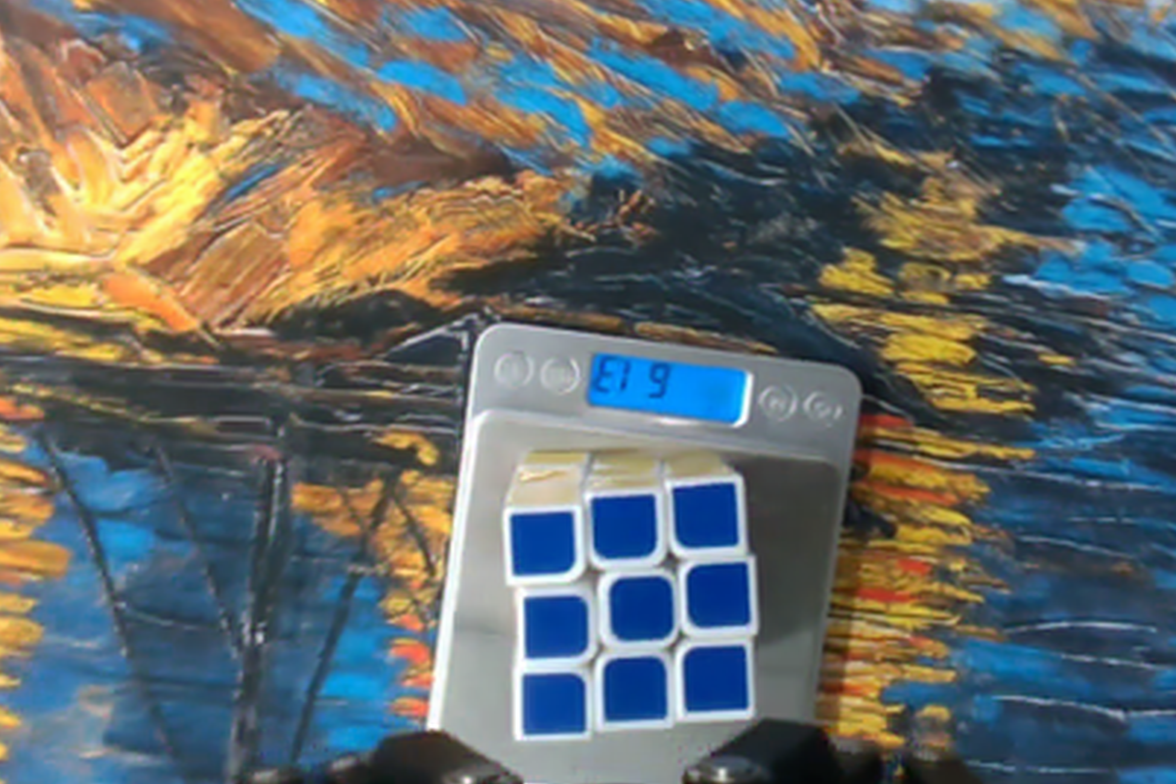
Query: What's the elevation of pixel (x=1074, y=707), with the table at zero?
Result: It's 0.000m up.
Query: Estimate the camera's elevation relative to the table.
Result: It's 0.361m up.
